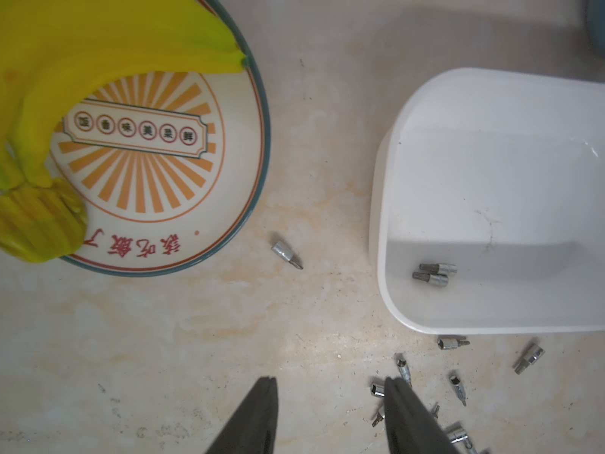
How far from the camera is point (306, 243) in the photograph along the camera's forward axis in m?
0.226

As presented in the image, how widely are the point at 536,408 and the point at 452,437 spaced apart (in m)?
0.109

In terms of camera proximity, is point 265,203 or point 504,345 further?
point 504,345

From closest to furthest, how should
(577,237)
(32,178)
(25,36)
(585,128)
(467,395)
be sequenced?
(25,36) < (32,178) < (585,128) < (577,237) < (467,395)

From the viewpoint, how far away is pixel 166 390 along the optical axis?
0.245 metres

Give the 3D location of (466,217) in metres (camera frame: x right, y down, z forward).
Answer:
(0.153, -0.008, 0.226)

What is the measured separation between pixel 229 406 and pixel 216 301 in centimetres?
10.4

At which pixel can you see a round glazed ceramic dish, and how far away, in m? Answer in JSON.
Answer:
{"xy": [171, 185], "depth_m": 0.208}

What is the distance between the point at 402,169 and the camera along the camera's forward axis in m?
0.216

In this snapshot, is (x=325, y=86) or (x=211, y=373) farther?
(x=211, y=373)

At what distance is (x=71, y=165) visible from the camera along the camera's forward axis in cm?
20.3

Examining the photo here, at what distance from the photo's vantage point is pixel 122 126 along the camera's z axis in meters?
0.200

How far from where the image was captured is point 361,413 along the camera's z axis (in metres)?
0.260

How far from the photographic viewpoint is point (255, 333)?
239mm

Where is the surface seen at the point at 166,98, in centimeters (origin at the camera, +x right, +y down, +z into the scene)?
(-9.9, -8.8, 19.8)

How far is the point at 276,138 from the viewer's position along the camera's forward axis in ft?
0.689

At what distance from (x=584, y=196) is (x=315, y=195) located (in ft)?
0.862

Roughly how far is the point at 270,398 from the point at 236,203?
0.146 meters
